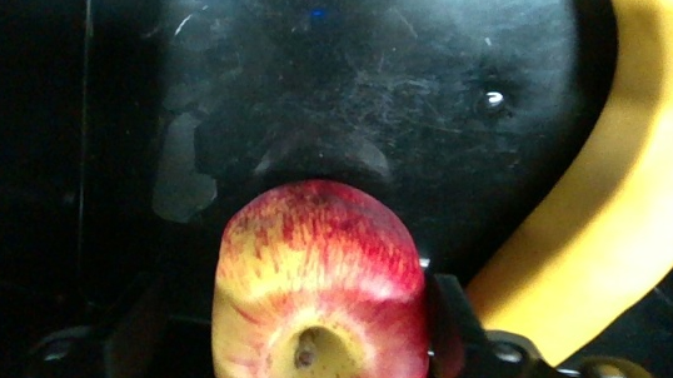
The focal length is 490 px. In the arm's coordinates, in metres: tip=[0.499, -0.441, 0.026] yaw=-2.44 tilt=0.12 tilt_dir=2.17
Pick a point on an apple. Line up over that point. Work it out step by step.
Apple: pixel (320, 297)
Spot straight below the gripper: (297, 304)
Offset right in the image ~ 0.010 m
Offset up in the image ~ 0.026 m
Image right, in the arm's axes = (cos(yaw), sin(yaw)) = (cos(-2.44), sin(-2.44)) = (-0.764, -0.645)
Image up, in the arm's axes = (-sin(yaw), cos(yaw)) = (0.645, -0.764)
Move = offset right * image right + offset up * image up = 0.010 * (-0.764, -0.645) + 0.026 * (0.645, -0.764) = (0.009, -0.026) m
Target = tip + move = (0.499, -0.441) + (0.009, -0.026) = (0.508, -0.467) m
Distance to move = sqrt(0.009**2 + (-0.026)**2) = 0.028 m
Lined up before moving (within 0.02 m)? 0.028 >= 0.02, so no
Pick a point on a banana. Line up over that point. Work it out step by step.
Banana: pixel (624, 165)
Spot straight below the gripper: (297, 304)
Offset right in the image ~ 0.104 m
Offset up in the image ~ 0.048 m
Image right, in the arm's axes = (cos(yaw), sin(yaw)) = (cos(-2.44), sin(-2.44)) = (-0.764, -0.645)
Image up, in the arm's axes = (-sin(yaw), cos(yaw)) = (0.645, -0.764)
Move = offset right * image right + offset up * image up = 0.104 * (-0.764, -0.645) + 0.048 * (0.645, -0.764) = (-0.048, -0.104) m
Target = tip + move = (0.499, -0.441) + (-0.048, -0.104) = (0.451, -0.545) m
Distance to move = sqrt((-0.048)**2 + (-0.104)**2) = 0.115 m
Lined up before moving (within 0.02 m)? 0.115 >= 0.02, so no
